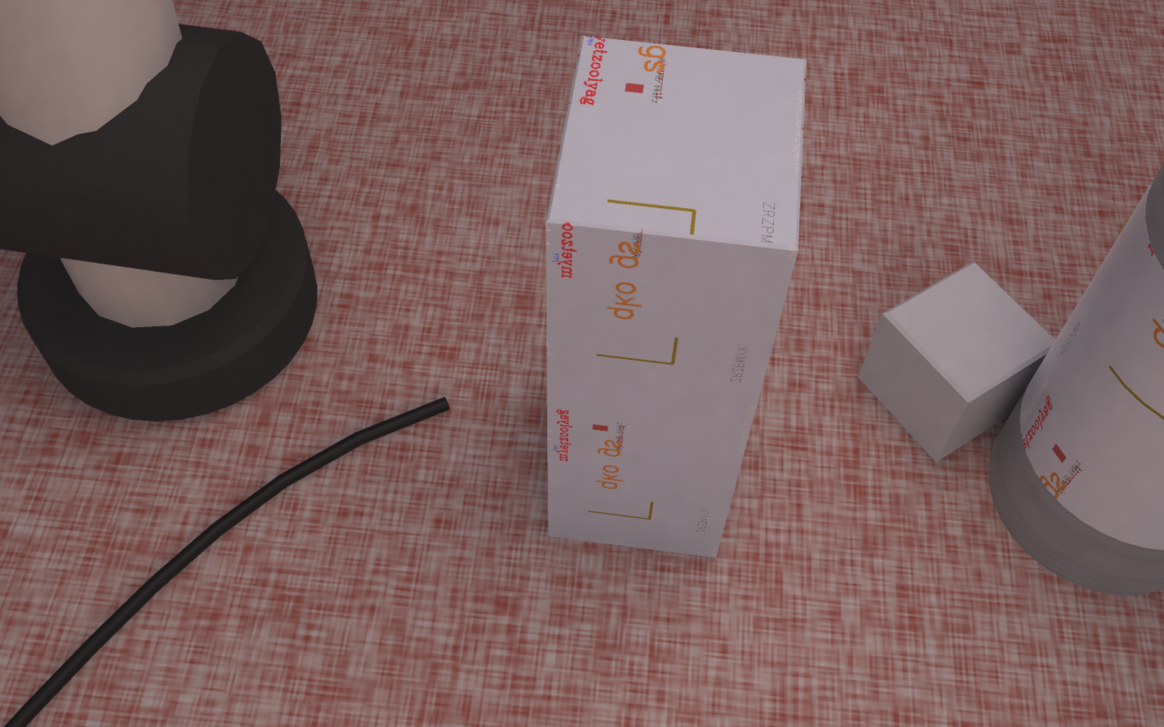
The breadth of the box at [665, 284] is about 6 cm.
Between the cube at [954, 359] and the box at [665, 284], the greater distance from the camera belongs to the cube.
